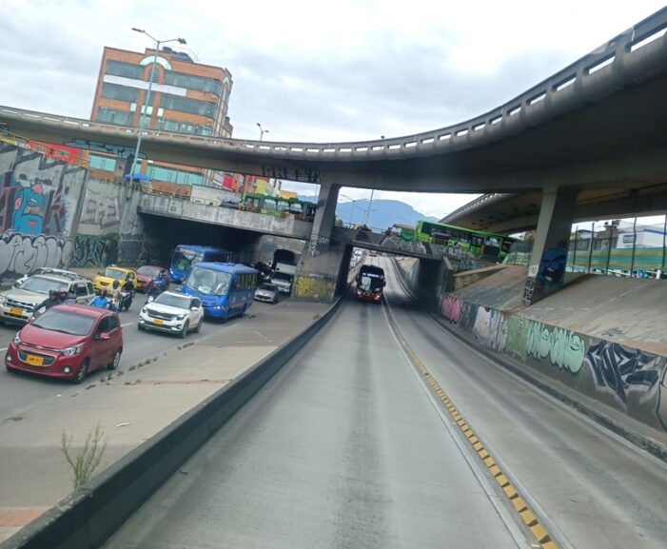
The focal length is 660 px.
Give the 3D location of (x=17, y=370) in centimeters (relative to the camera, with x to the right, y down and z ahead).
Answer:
(-689, 210, 1445)

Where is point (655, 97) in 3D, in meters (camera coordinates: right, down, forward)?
(10.71, -5.89, 22.06)

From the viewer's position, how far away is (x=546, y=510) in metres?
8.99

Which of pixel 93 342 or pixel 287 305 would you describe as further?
pixel 287 305

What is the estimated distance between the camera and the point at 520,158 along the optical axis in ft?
117

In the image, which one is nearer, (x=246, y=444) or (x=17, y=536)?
(x=17, y=536)

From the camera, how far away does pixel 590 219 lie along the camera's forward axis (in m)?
49.1

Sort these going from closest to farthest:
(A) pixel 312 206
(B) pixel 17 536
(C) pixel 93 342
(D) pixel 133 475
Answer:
(B) pixel 17 536
(D) pixel 133 475
(C) pixel 93 342
(A) pixel 312 206

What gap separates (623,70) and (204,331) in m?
18.5

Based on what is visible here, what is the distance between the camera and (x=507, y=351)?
33500 millimetres

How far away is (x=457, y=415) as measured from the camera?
51.3ft

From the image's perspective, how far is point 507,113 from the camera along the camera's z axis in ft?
98.7

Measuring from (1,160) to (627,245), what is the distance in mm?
30371

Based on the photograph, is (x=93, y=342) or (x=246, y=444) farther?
(x=93, y=342)

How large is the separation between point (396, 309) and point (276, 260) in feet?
42.1

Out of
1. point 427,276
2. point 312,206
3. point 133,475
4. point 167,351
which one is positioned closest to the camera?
point 133,475

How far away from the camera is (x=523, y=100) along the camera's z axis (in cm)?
2812

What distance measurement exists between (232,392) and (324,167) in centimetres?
4701

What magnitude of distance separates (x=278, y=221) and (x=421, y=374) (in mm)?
34943

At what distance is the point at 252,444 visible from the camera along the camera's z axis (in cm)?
1016

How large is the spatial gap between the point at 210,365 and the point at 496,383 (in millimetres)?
11038

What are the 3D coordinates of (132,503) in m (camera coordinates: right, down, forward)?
(-1.93, 2.20, 6.36)

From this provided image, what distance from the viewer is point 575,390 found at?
22.6m
